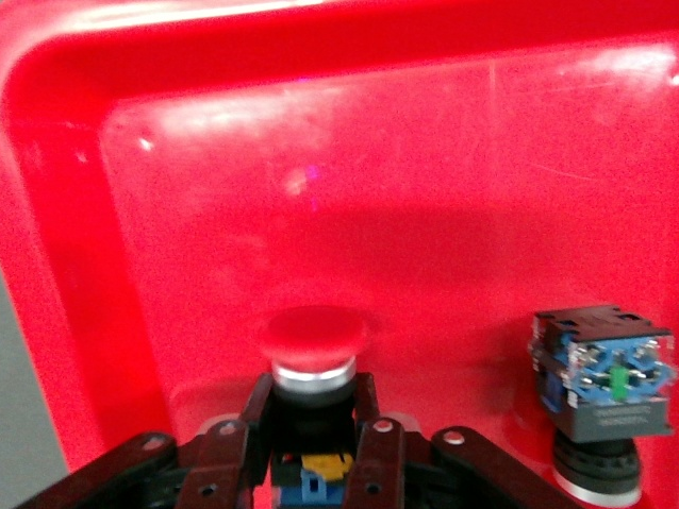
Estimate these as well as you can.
Depth of the red button at (315,333) from the viewer (metres)? Number only.
0.139

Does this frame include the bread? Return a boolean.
False

please estimate depth for the point at (391,311)
In metres, please. Number only.
0.160

